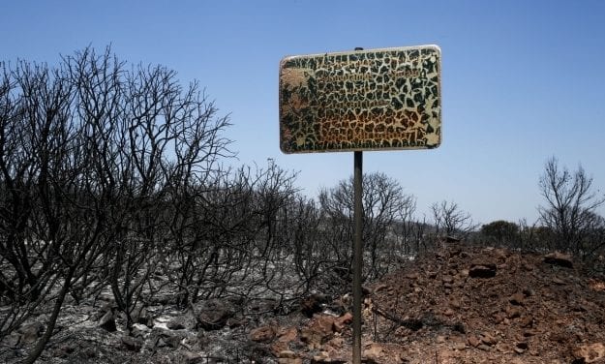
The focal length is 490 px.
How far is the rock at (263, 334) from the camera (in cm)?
612.1
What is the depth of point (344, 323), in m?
6.359
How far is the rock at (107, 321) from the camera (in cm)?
586.3
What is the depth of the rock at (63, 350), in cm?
505.1
